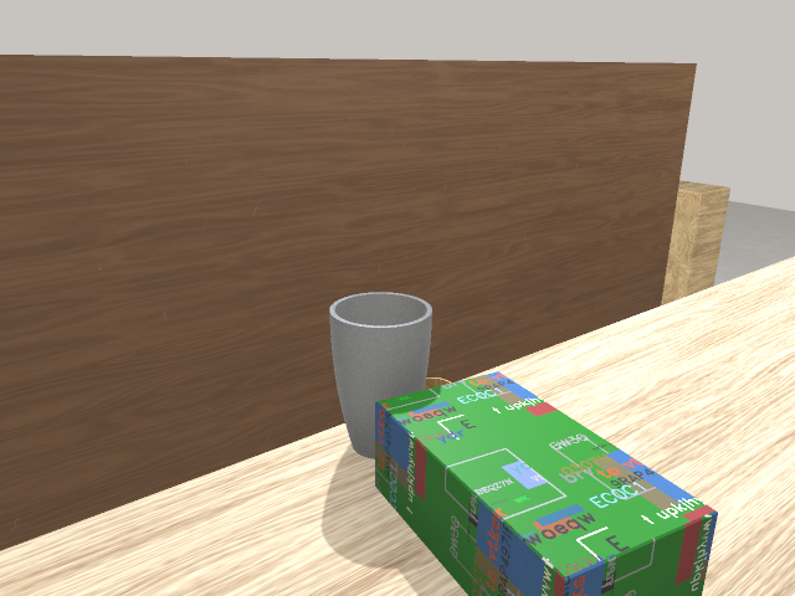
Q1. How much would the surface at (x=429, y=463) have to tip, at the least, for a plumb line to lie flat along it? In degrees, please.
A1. 1

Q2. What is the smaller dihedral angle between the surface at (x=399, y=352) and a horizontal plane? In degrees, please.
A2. 87

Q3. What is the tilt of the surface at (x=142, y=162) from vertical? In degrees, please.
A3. 0

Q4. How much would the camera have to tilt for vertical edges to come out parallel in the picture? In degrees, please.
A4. 19

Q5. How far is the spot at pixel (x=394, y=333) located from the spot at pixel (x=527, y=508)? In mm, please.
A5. 129

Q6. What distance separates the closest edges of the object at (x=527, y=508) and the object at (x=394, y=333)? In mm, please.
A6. 12

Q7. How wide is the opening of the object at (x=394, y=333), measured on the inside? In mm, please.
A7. 55

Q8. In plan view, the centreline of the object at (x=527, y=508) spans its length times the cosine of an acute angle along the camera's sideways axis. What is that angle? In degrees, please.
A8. 61

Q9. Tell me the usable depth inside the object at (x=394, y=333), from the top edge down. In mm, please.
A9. 88

